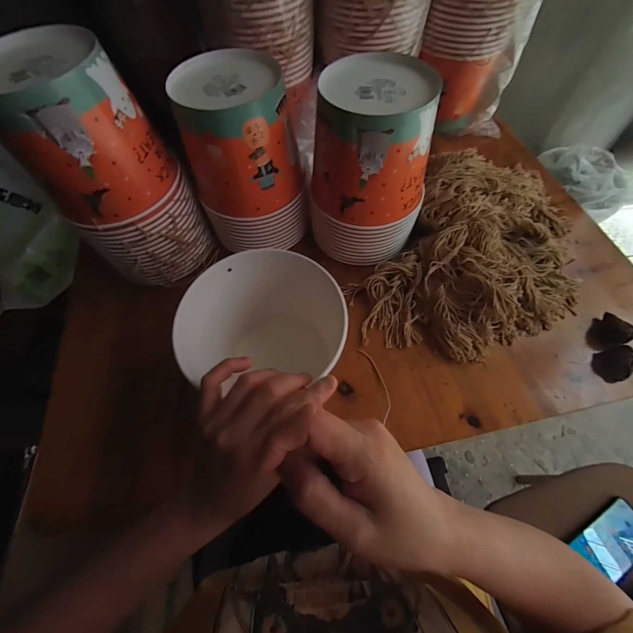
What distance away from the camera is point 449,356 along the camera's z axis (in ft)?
1.271

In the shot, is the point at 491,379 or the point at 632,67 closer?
the point at 491,379

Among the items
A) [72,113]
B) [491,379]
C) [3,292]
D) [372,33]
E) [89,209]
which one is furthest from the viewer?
[3,292]

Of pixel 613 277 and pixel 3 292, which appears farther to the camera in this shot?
pixel 3 292

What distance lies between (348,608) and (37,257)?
34.83 inches

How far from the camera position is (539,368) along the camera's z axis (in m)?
0.382

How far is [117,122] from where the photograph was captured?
29.7 centimetres

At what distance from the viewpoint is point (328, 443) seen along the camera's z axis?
0.151 m

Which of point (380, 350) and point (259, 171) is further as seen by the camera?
point (380, 350)

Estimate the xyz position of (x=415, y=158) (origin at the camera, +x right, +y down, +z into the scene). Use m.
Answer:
(0.112, -0.179, 0.336)

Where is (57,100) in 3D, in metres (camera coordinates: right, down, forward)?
(-0.226, -0.189, 0.259)

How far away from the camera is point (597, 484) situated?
565mm

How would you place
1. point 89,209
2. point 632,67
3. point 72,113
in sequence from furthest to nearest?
1. point 632,67
2. point 89,209
3. point 72,113

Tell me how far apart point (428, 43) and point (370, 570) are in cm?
73.9

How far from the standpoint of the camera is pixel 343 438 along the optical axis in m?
0.153

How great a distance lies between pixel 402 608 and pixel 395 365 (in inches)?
9.14

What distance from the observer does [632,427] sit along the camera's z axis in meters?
0.934

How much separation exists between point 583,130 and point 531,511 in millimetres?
1259

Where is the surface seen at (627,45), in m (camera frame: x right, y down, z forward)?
(0.860, -0.748, 0.818)

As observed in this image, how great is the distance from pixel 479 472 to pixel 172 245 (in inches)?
41.46

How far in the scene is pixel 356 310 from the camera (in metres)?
0.431

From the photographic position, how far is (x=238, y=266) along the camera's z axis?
32.9 centimetres

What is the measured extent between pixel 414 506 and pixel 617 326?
1.361 ft
